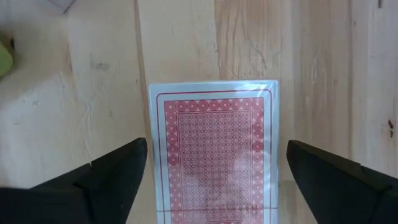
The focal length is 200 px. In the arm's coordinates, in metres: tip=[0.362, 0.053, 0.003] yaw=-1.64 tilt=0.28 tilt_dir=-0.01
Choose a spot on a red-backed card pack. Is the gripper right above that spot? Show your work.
Red-backed card pack: pixel (215, 149)
Spot straight below the gripper: (217, 142)
Error right in the picture ~ -0.002 m
Error up in the picture ~ -0.004 m
Picture right, in the arm's axes = (cos(yaw), sin(yaw)) = (cos(-1.64), sin(-1.64)) = (-0.069, -0.998)
Picture up, in the arm's axes = (-sin(yaw), cos(yaw)) = (0.998, -0.069)
Move = error right * picture right + error up * picture up = -0.002 * (-0.069, -0.998) + (-0.004) * (0.998, -0.069) = (-0.004, 0.002) m
Goal = tip + move = (0.362, 0.053) + (-0.004, 0.002) = (0.358, 0.055) m
Distance to move = sqrt((-0.004)**2 + 0.002**2) = 0.004 m
Lined up (within 0.02 m)? 0.004 < 0.02, so yes
